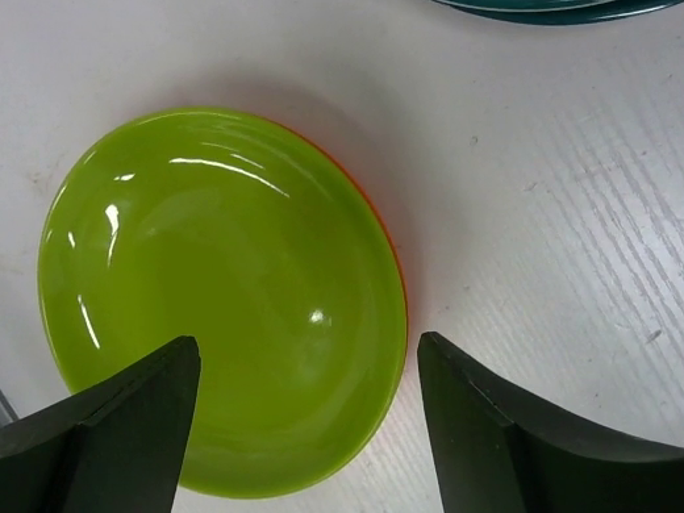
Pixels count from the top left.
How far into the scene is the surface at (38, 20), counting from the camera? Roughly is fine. 21 cm
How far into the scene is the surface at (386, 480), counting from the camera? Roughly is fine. 21 cm
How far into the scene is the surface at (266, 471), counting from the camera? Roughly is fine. 21 cm
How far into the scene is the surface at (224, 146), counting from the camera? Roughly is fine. 19 cm
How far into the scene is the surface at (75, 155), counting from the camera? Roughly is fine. 22 cm
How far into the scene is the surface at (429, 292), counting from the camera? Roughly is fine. 19 cm
